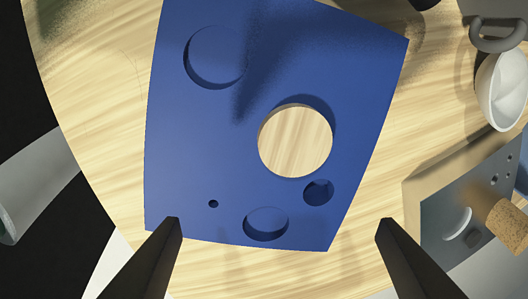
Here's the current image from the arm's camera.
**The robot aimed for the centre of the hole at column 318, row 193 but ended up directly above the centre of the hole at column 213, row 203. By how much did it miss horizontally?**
8.0 centimeters

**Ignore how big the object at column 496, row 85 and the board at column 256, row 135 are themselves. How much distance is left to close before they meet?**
8.9 centimeters

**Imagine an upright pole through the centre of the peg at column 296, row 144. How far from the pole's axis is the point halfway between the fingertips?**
2.7 centimeters

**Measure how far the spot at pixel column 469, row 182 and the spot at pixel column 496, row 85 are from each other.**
10.9 centimeters

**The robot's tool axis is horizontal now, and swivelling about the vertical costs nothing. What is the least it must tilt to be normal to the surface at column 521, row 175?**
0 degrees

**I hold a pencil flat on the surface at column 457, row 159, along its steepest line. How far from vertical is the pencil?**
0 degrees

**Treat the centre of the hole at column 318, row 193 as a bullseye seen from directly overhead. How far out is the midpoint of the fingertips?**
4.8 centimeters

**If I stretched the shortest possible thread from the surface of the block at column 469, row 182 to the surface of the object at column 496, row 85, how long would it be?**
1.9 centimeters

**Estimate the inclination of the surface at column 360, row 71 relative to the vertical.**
90 degrees

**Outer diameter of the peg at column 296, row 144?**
4.9 centimeters

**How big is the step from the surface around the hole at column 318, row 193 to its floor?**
1.6 centimeters

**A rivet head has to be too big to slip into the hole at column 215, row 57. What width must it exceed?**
4.0 centimeters

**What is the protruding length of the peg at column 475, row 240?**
0.7 centimeters

